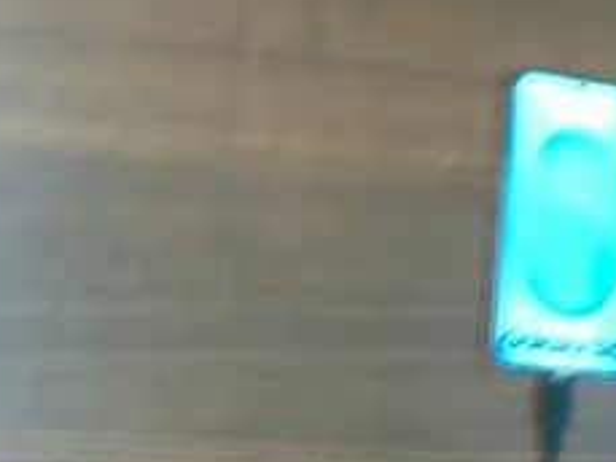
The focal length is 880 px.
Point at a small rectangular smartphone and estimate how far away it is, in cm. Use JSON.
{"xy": [563, 331], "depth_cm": 42.1}
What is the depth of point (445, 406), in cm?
40.3
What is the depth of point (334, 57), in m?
0.42
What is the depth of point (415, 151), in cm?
42.4
